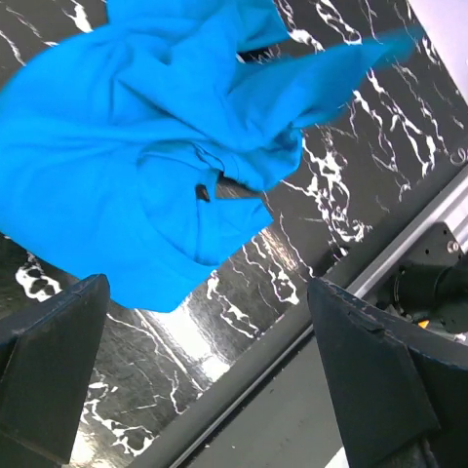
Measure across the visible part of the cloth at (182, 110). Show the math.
Actual size ≈ 22.8 cm
Opposite edges: (89, 33), (273, 185)
Apparent size = √((273 − 89)² + (185 − 33)²) = 239 px
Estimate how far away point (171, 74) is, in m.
0.34
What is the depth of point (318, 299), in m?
0.14
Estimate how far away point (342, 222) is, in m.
0.44
